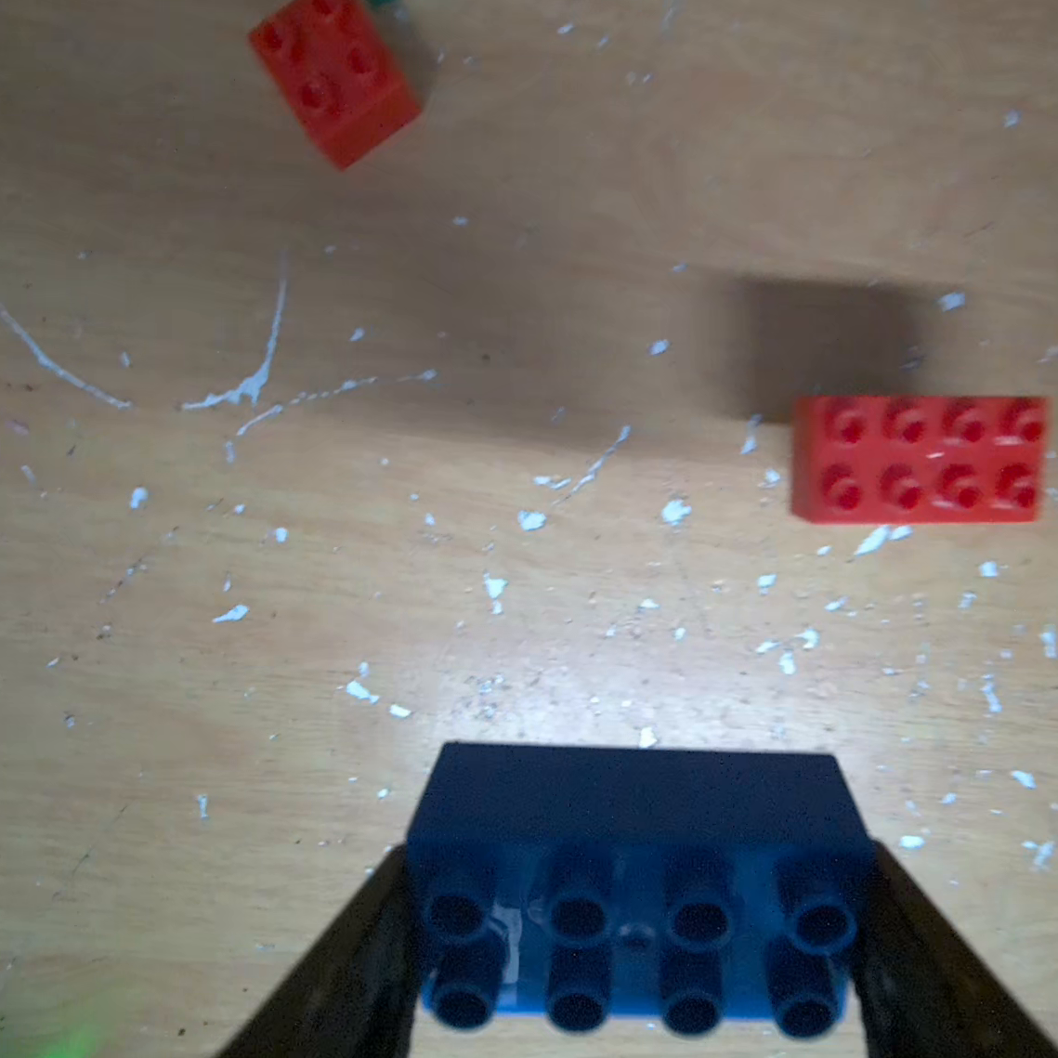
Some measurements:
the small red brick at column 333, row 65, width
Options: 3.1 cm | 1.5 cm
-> 3.1 cm
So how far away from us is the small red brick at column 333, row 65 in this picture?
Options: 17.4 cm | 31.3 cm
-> 17.4 cm
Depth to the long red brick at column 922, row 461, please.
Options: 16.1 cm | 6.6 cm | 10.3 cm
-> 16.1 cm
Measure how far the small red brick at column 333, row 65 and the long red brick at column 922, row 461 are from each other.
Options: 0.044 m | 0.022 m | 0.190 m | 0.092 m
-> 0.190 m
